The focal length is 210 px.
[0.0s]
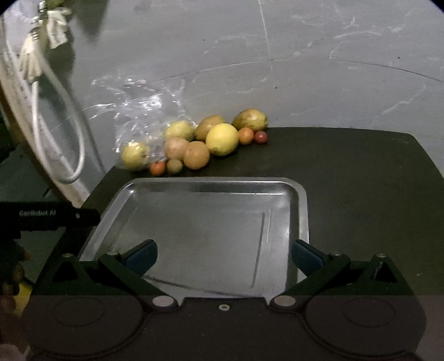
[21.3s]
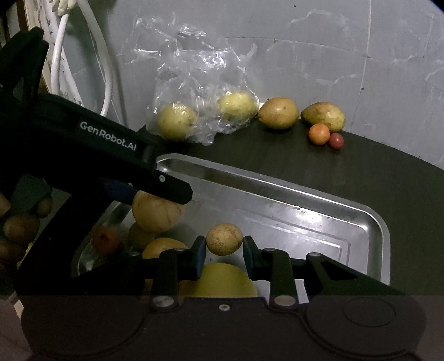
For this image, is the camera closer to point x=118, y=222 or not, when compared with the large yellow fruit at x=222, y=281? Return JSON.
{"value": false}
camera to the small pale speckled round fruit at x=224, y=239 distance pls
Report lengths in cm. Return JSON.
{"value_cm": 12.5}
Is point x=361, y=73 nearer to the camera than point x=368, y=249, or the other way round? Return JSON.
{"value": "point x=368, y=249"}
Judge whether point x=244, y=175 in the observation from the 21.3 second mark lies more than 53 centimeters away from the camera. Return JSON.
{"value": false}
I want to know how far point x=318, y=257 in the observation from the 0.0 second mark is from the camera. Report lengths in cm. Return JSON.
{"value_cm": 9.3}
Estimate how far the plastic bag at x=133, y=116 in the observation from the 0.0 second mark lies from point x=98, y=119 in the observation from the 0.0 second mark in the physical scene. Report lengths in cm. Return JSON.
{"value_cm": 26.7}
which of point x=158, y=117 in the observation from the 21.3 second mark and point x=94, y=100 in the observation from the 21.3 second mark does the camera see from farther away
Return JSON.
{"value": "point x=94, y=100 in the observation from the 21.3 second mark"}
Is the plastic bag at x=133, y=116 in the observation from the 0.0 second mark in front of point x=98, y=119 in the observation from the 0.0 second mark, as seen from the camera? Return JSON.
{"value": true}
